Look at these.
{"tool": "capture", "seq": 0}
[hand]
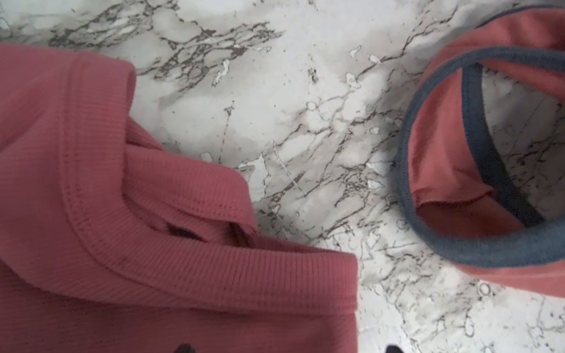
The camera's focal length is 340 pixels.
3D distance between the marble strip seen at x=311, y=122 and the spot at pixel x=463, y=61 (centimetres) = 7
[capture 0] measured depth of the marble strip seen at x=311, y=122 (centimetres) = 17
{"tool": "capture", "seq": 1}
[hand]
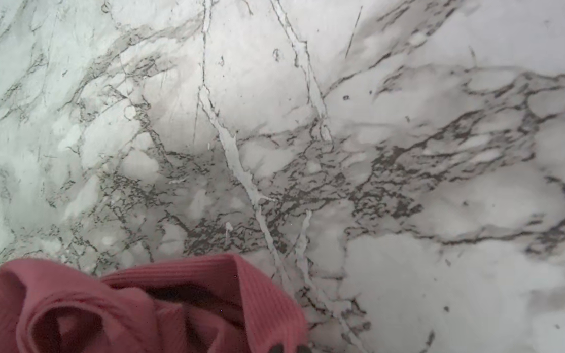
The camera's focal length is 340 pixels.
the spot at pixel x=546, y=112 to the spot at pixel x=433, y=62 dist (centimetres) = 4
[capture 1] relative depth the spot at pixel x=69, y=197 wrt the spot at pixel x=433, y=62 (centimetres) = 11
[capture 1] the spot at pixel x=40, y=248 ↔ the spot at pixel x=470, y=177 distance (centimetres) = 27
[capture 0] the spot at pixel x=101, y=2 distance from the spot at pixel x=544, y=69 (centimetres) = 22
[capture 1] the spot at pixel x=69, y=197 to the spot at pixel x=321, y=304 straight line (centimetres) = 19
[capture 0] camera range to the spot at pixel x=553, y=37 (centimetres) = 16
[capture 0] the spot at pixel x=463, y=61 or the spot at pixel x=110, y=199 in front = spot at pixel x=110, y=199
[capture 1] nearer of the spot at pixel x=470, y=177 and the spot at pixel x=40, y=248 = spot at pixel x=470, y=177
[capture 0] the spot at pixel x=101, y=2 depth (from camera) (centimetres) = 18
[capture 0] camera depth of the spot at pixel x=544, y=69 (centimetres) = 15
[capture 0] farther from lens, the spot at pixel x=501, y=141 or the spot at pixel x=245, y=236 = spot at pixel x=501, y=141
